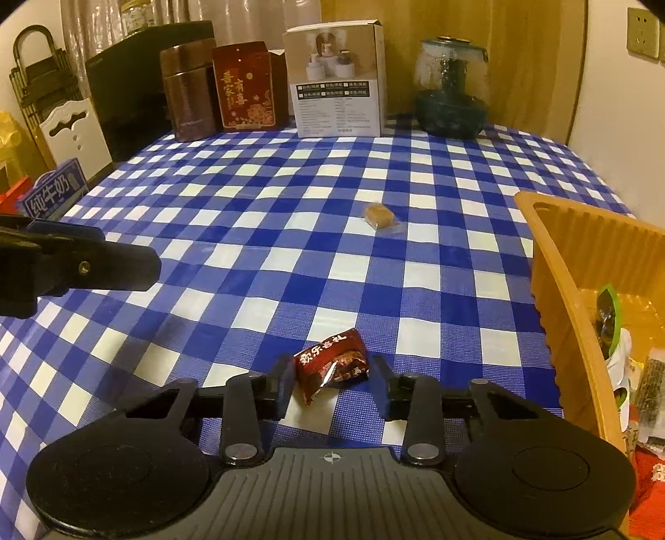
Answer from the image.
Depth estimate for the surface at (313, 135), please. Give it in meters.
0.459 m
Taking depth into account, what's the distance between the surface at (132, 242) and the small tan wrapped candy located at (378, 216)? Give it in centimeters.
25.7 cm
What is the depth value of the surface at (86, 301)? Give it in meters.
0.227 m
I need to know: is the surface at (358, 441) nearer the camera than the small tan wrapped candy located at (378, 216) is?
Yes
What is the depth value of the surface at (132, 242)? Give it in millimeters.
285 mm
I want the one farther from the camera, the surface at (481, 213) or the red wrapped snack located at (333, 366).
The surface at (481, 213)
